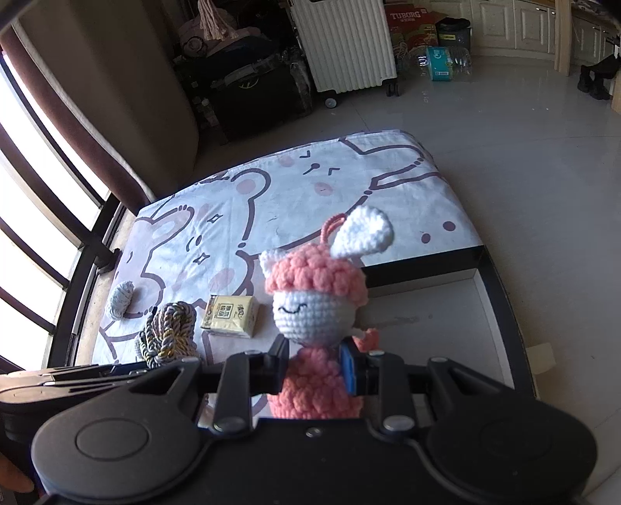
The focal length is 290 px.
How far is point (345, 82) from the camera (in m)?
1.01
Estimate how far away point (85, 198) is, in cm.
66.0
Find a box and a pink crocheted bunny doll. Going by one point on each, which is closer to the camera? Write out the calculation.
Box: pixel (229, 316), depth ~ 37.2 cm
Pink crocheted bunny doll: pixel (318, 288), depth ~ 12.4 cm
Comparison: 12.4 < 37.2
Answer: pink crocheted bunny doll
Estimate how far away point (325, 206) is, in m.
0.48
